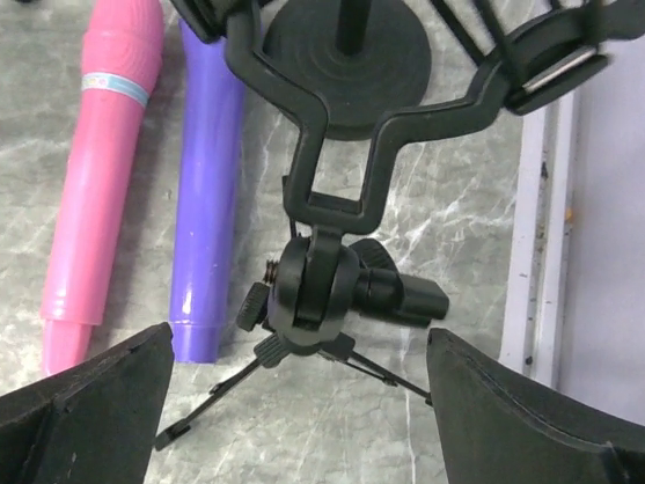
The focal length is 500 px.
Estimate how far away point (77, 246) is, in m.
0.272
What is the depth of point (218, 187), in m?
0.280
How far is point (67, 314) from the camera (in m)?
0.266
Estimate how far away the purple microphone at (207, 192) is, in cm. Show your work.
Real span ≈ 3.2 cm
Edge pixels: (179, 192), (236, 194)
Apparent span = √((236 - 179)² + (194 - 192)²) = 57 px
Distance = focal length · real span / apparent span = 500 · 3.2 / 57 = 28.1 cm
